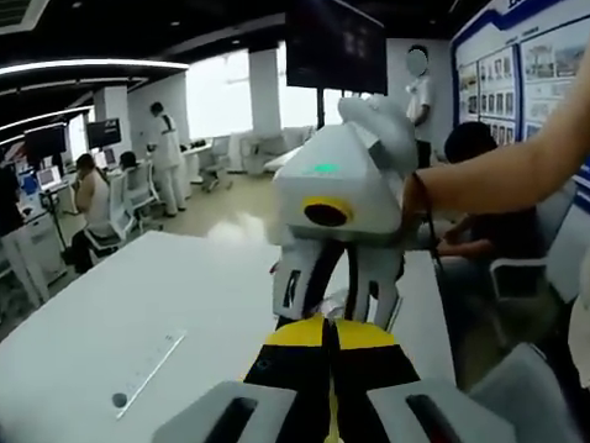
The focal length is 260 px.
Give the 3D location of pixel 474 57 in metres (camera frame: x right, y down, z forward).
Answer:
(2.335, -2.159, 2.341)

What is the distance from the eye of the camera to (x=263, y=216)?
3.296 meters

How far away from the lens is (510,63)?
150.0 cm

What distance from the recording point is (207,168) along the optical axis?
178.74 inches

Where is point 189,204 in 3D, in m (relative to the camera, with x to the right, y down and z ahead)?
(-1.726, -0.247, 4.016)

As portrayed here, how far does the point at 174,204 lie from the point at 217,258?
3.079 m

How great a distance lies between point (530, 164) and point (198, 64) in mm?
6207

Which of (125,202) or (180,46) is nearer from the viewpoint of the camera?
(125,202)

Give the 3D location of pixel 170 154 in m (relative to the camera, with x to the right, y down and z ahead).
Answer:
(-1.749, -0.871, 3.266)

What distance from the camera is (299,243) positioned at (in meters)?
0.181

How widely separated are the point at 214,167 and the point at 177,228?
179.1 cm

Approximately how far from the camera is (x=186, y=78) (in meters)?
4.954

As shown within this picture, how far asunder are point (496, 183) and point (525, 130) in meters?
2.316

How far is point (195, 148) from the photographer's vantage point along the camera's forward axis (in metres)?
4.549

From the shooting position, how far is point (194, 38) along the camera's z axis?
11.894 ft

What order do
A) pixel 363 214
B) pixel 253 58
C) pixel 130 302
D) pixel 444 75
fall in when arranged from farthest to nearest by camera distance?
pixel 253 58, pixel 444 75, pixel 130 302, pixel 363 214

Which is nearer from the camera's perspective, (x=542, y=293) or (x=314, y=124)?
(x=542, y=293)

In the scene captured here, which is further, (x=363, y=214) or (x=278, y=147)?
(x=278, y=147)

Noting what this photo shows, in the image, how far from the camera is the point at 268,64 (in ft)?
14.722

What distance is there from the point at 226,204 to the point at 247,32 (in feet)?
9.569

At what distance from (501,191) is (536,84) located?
2.194m

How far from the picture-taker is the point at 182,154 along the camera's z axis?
398.4 centimetres

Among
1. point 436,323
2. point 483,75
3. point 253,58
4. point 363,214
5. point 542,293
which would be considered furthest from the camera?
point 253,58
